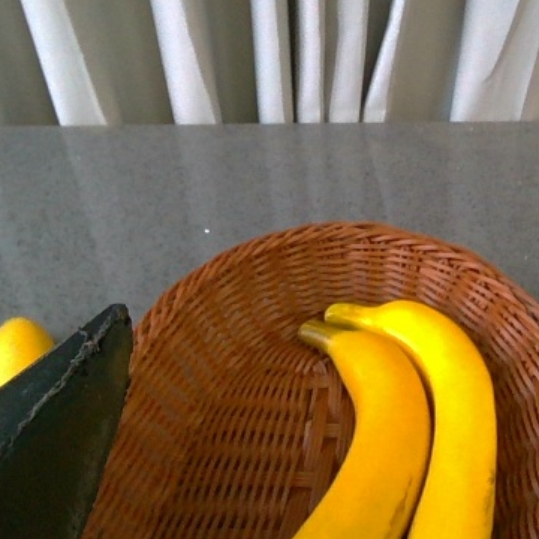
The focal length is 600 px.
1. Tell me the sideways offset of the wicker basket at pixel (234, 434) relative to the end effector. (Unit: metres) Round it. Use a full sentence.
Centering the tool tip on the wicker basket at pixel (234, 434) calls for a sideways translation of 0.06 metres to the left.
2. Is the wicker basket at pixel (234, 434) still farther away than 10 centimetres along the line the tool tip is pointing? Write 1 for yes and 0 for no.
1
